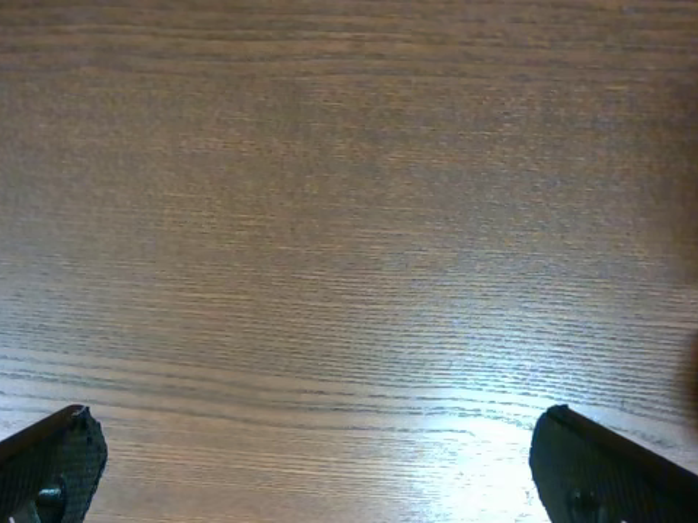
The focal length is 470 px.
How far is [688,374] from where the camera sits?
0.238 metres

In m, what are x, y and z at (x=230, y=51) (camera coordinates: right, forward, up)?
(-0.050, 0.195, 0.089)

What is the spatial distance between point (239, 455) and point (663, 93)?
25.8cm

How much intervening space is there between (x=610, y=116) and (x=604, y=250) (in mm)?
58

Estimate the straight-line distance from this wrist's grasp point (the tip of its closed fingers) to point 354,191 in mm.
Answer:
134

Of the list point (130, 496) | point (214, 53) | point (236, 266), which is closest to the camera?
point (214, 53)

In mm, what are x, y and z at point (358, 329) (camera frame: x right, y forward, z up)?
(4, 227, -32)

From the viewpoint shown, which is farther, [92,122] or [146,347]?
[146,347]

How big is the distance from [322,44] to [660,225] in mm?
169

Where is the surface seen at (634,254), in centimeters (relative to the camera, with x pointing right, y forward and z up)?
(12.9, 22.2, 0.3)

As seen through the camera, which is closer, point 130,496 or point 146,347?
point 146,347

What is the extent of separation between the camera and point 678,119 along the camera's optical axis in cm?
20.9

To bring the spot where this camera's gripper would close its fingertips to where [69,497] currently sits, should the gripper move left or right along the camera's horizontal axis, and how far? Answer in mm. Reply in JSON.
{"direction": "left", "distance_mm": 44}

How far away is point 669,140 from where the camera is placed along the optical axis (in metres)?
0.210

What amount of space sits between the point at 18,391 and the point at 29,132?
13.2 cm

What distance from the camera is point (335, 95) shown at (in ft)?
0.658

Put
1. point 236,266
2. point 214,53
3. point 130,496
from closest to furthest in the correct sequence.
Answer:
point 214,53, point 236,266, point 130,496

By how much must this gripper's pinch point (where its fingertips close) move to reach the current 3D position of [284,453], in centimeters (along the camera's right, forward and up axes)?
(-2.6, 14.8, -6.5)

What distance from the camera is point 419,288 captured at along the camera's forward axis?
0.730 feet

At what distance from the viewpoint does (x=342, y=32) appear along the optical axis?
0.195 meters

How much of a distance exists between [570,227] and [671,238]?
0.046 meters

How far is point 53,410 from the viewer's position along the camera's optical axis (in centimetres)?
23.3

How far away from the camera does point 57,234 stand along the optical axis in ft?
0.692

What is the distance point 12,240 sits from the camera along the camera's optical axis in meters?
0.211

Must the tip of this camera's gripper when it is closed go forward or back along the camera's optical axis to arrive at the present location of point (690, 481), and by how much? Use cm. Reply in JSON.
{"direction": "back", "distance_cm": 2.9}

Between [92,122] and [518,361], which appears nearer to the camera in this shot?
[92,122]

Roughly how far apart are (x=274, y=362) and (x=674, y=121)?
207 millimetres
